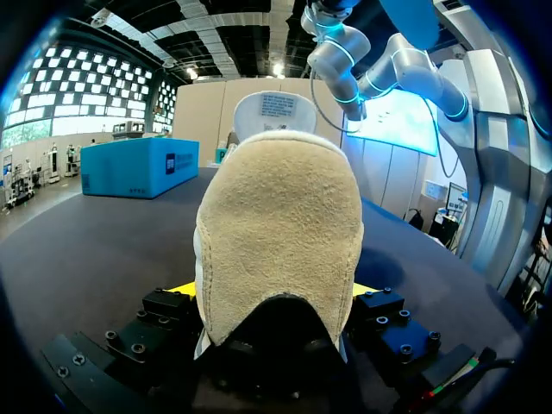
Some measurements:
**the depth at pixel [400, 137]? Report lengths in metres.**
1.442 metres or so.

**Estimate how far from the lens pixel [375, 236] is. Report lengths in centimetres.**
Somewhere near 29.2 centimetres.

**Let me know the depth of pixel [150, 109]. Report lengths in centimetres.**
It's 424.5 centimetres away.

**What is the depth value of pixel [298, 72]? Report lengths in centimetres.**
About 473.9 centimetres.

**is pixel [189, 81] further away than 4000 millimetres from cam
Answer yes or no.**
Yes.

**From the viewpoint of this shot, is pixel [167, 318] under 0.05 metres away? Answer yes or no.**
No.

